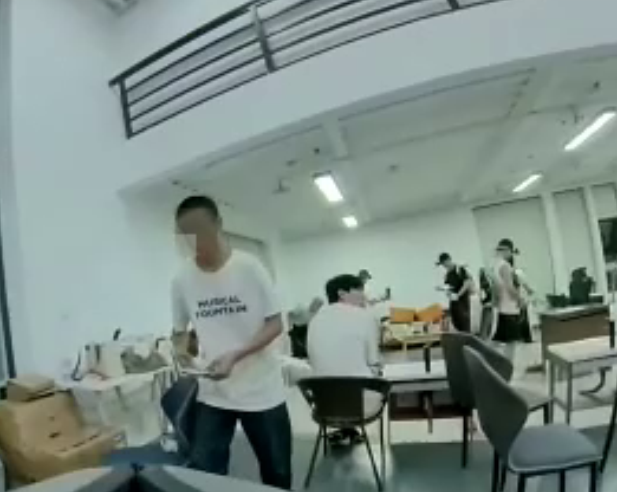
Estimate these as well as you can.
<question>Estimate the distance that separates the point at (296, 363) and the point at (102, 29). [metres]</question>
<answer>They're about 5.57 m apart.</answer>
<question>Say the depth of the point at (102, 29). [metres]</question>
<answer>3.42 m from the camera.</answer>
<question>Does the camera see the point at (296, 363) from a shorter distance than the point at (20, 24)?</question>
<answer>No</answer>
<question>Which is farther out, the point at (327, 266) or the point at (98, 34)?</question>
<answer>Probably the point at (327, 266).</answer>
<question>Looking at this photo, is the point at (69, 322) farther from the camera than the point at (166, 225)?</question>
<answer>No</answer>
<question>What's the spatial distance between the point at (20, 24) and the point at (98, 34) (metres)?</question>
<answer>About 1.18 m apart.</answer>
